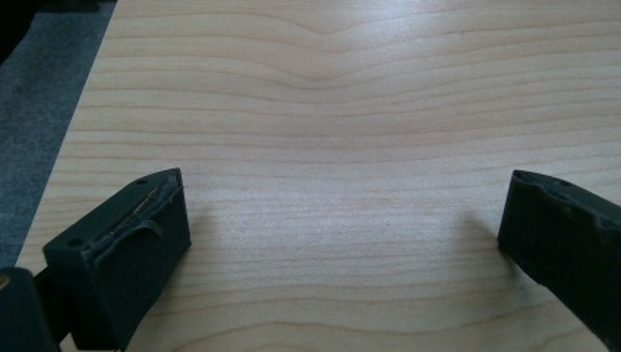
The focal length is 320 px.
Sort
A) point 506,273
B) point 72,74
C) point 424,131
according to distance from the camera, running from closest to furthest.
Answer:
1. point 506,273
2. point 424,131
3. point 72,74

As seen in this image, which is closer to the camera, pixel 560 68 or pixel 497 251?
pixel 497 251

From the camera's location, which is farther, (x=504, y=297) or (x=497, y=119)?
(x=497, y=119)

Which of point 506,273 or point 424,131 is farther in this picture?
point 424,131

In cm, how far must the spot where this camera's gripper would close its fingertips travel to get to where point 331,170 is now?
1.0

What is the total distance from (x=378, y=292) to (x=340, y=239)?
0.020 m

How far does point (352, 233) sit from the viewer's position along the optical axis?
10.7 cm

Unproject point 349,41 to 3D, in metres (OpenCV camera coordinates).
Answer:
(0.017, -0.060, 0.142)

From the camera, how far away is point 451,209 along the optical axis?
4.32 inches

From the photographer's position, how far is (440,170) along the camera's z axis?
0.379 ft

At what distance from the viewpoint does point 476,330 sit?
0.309ft

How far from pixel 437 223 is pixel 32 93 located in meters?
1.024

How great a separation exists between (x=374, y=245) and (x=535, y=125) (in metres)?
0.080

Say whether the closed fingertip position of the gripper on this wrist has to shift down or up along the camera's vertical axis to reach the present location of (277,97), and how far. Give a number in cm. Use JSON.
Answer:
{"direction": "up", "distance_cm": 4.0}

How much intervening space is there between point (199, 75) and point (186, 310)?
0.094 metres

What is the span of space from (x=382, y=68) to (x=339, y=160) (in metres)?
0.048

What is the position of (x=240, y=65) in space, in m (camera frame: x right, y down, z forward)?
(-0.030, -0.048, 0.139)

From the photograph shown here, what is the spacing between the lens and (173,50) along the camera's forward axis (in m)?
0.143

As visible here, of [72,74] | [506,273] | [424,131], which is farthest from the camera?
[72,74]

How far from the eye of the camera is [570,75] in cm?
12.9

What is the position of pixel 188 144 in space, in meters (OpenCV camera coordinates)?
(-0.047, -0.012, 0.123)

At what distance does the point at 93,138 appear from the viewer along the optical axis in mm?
125

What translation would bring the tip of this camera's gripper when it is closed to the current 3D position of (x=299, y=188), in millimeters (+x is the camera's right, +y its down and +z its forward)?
(-14, -3, 1)

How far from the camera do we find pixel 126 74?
138 mm

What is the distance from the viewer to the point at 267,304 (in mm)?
98

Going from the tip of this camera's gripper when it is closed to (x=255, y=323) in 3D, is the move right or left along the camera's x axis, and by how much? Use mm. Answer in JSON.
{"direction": "left", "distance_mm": 26}
